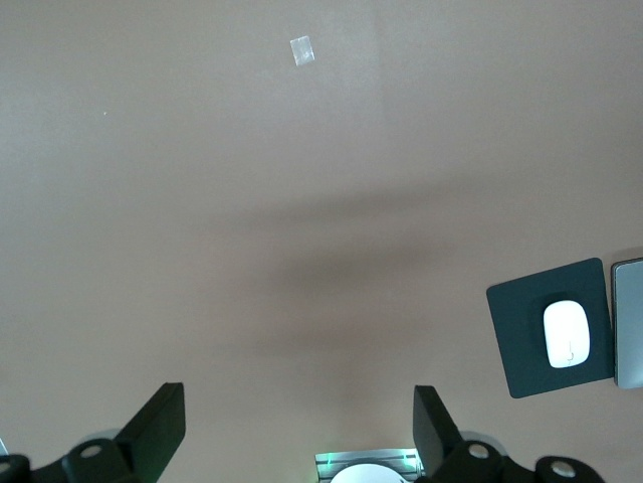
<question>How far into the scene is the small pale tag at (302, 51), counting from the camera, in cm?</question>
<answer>about 48.4 cm</answer>
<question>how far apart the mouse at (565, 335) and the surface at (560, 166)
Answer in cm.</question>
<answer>about 24.8 cm</answer>
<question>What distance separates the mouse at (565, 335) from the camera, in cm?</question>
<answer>about 56.8 cm</answer>
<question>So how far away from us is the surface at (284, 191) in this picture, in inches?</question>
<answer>about 21.3 in</answer>
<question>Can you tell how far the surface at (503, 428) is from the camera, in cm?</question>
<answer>about 64.5 cm</answer>
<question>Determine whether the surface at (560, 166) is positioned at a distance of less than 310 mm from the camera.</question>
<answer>no</answer>
